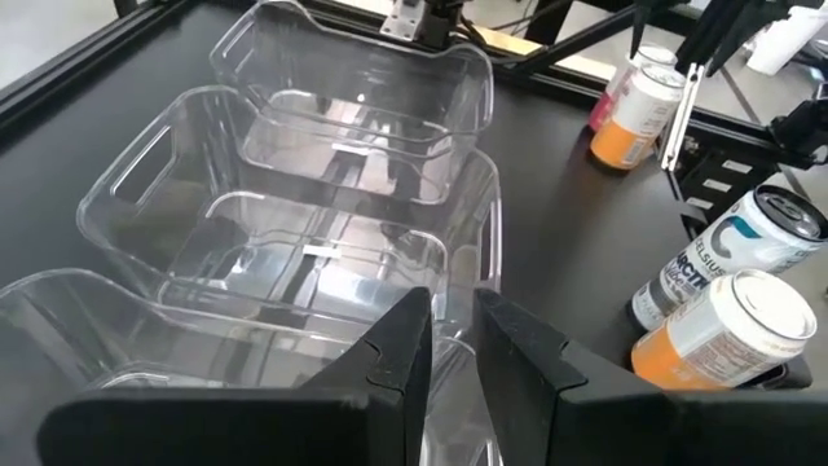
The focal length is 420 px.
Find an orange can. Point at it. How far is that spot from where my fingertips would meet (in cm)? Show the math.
Where the fingertips would meet: pixel (456, 310), depth ≈ 11.0 cm
Orange can: pixel (653, 89), depth ≈ 48.2 cm
Ahead = object depth - fingertip depth = 48.2 - 11.0 = 37.2 cm
Right of the fingertips ≈ 26.4 cm
Down from the fingertips ≈ -18.9 cm
Straight-line distance = √(ahead² + right² + down²) = √(37.2² + 26.4² + (-18.9)²) = 49.4 cm
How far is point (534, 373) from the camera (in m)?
0.068
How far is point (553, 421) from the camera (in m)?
0.062
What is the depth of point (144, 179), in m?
0.290
